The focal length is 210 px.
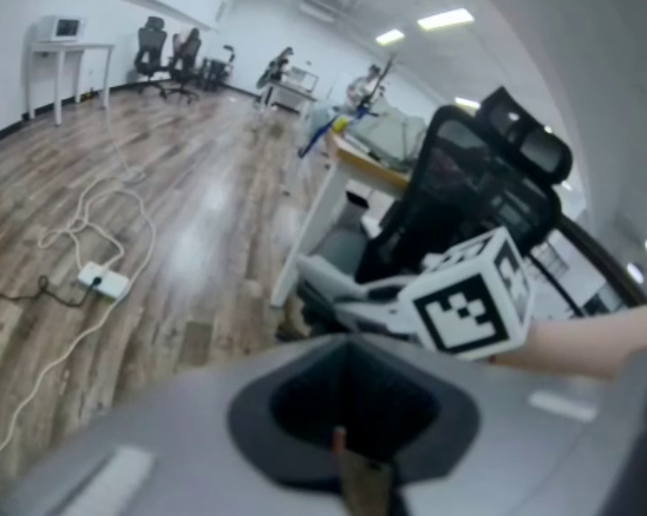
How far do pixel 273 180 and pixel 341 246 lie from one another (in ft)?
5.378

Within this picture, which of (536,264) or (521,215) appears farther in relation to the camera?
(536,264)

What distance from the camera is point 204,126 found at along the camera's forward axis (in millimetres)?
2083

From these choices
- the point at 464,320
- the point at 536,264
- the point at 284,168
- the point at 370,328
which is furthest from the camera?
the point at 284,168

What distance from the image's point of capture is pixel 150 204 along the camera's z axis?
1014 millimetres

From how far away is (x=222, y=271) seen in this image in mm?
960

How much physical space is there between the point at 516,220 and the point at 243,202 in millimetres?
1497

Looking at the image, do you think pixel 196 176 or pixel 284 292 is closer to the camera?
pixel 284 292

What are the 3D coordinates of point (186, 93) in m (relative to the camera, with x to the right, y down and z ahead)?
(-2.327, -2.596, 2.477)

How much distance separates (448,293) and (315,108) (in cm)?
79.7

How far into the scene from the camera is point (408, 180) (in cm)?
53.1

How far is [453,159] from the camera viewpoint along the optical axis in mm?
462

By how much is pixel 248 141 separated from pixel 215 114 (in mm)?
1109

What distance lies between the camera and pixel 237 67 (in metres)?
3.727

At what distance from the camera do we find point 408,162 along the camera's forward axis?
645mm

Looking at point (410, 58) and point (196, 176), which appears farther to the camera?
point (410, 58)

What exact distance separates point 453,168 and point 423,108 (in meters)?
5.290

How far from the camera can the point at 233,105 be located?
3.285m

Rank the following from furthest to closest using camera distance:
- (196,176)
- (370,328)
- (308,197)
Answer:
1. (308,197)
2. (196,176)
3. (370,328)

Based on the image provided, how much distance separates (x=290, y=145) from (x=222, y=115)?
4.073 feet

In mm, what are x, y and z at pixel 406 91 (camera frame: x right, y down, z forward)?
(1963, -4010, 3841)

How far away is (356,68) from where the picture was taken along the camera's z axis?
3.774m

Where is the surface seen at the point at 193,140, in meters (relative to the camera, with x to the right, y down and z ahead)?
(-1.341, -1.142, 1.734)
